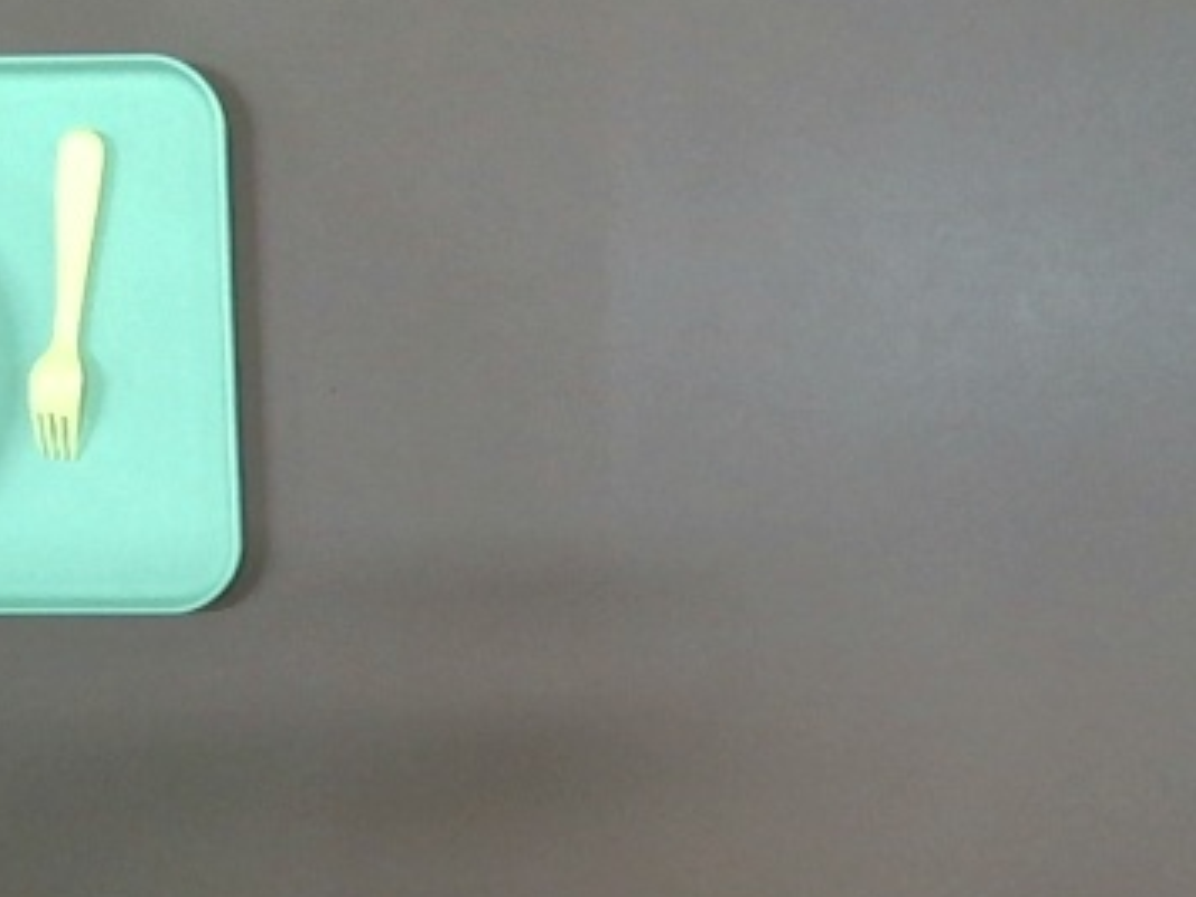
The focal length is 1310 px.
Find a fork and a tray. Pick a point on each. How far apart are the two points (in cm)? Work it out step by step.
Fork: at (82, 159), depth ~ 61.4 cm
Tray: at (125, 529), depth ~ 63.3 cm
Offset across the image ~ 17.6 cm
Depth offset = 63.3 - 61.4 = 1.9 cm
Distance = sqrt(offset across the image**2 + depth offset**2) = sqrt(17.6**2 + 1.9**2) = 17.7 cm
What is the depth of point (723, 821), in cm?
64.4
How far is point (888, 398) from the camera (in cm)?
62.3
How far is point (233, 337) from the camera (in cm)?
62.5
